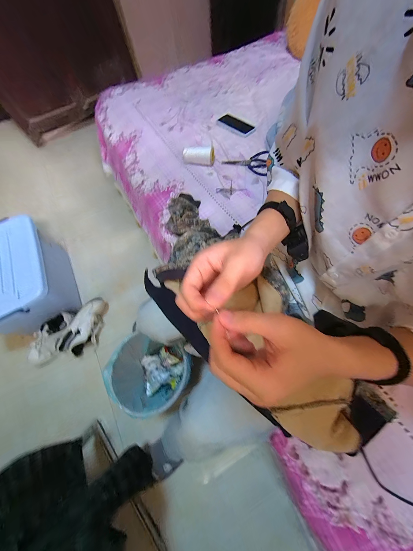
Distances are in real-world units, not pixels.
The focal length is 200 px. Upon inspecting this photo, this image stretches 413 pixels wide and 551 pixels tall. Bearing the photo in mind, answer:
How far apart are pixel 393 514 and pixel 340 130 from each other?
0.610 m

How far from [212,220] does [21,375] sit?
1.134 metres

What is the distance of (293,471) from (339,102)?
605 mm

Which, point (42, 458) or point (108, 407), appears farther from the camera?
point (108, 407)

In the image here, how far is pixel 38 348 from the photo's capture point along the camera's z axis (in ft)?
2.807

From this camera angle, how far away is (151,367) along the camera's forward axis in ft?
2.669

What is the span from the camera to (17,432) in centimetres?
78.7

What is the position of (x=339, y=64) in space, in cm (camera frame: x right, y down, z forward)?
(13.1, -20.8, 18.8)

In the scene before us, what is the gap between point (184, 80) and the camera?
3.224 ft

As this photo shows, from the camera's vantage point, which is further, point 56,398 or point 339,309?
point 56,398

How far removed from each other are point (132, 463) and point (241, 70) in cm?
168.5

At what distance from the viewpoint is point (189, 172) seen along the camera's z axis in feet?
2.327

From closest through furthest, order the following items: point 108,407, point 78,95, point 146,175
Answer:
point 146,175 < point 108,407 < point 78,95

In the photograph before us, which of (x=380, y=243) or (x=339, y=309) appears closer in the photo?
(x=380, y=243)

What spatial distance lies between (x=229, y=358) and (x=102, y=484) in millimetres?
597

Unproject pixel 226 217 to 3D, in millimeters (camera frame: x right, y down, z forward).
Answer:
(64, -188, 623)

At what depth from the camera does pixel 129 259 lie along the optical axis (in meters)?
1.099

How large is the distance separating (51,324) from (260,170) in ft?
3.699

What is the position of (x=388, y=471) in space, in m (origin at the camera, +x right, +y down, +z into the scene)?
(0.325, 0.349, 0.353)

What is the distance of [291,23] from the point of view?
3.050 feet

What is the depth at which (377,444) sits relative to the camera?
0.375 metres

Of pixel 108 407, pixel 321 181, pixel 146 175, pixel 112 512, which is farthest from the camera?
pixel 108 407

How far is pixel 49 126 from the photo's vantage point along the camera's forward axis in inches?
59.56
